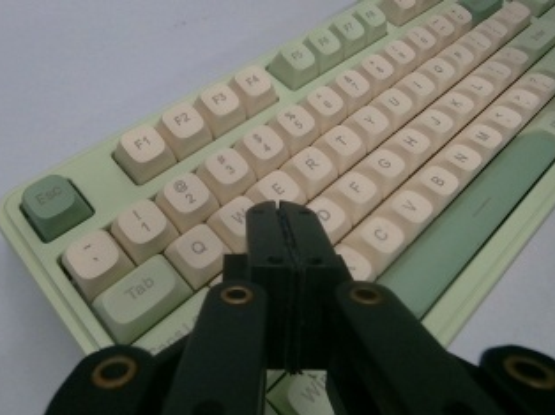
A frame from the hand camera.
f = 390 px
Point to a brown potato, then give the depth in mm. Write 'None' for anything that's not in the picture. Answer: None
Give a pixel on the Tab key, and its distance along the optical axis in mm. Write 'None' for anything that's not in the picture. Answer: (136,292), 120 millimeters
